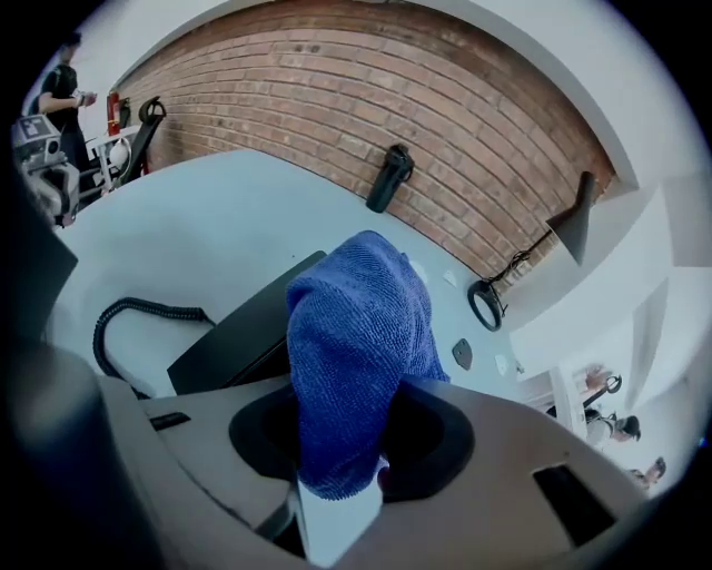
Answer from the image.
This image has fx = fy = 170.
| camera depth of the surface at (364, 404) (centimetres) | 7.1 |
| further back: the surface at (366, 153) or the surface at (227, 180) | surface at (366, 153) |
| the surface at (373, 148) depth (from camera) (centimetres) | 44.4 |
